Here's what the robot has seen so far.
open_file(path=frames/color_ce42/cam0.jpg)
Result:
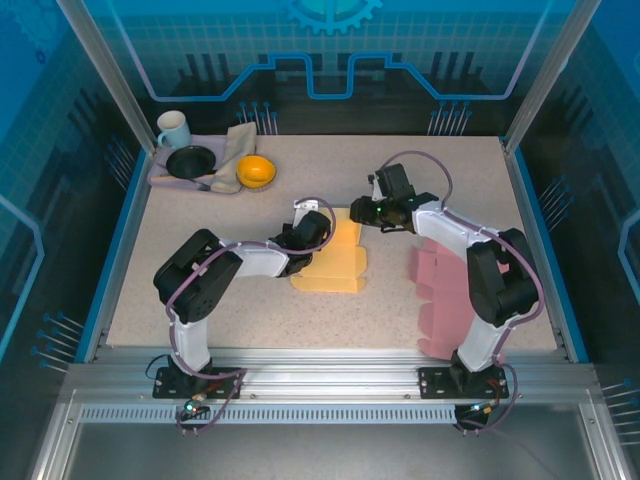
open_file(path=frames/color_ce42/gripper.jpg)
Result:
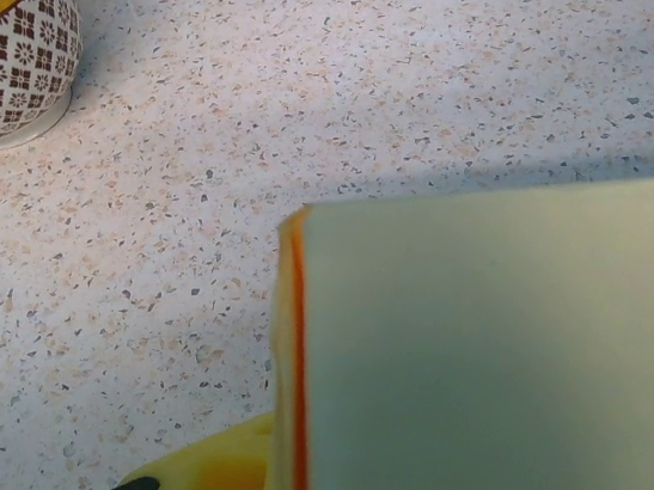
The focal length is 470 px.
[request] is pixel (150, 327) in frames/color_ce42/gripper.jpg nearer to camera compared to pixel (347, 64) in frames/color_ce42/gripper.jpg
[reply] Yes.
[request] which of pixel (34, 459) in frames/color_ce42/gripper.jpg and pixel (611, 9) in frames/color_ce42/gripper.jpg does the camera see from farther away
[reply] pixel (611, 9) in frames/color_ce42/gripper.jpg
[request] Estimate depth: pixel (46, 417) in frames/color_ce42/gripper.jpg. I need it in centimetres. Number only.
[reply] 14.4
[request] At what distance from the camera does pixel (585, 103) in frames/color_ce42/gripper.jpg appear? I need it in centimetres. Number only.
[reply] 18.7
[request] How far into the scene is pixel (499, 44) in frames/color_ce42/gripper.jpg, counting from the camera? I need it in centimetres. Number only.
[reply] 20.9
